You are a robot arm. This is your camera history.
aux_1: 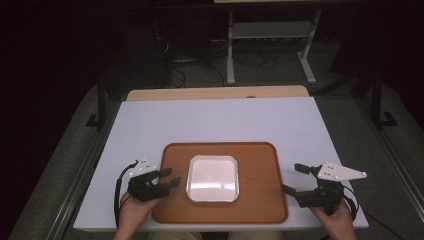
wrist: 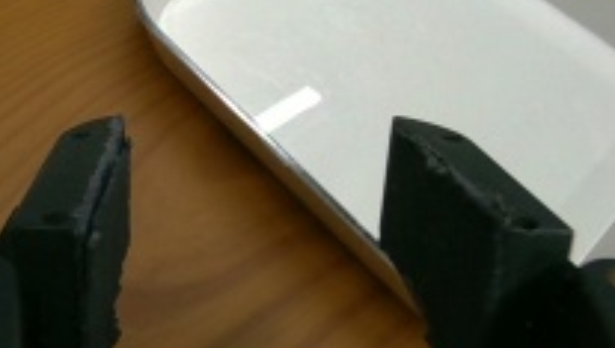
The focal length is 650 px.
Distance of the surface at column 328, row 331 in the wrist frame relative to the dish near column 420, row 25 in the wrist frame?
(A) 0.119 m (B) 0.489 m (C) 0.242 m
A
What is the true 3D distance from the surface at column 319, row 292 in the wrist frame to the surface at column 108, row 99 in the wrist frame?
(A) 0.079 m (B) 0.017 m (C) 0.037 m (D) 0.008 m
A
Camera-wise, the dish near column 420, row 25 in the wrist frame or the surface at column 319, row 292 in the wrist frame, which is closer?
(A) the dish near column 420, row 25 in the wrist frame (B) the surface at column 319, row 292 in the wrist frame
B
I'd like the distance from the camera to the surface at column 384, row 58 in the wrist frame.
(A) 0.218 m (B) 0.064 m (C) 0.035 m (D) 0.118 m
A
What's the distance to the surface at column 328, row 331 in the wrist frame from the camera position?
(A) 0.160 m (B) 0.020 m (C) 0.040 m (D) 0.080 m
A
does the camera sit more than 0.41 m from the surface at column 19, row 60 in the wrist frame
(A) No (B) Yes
A
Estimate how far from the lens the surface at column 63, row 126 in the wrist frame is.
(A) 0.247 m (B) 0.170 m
B
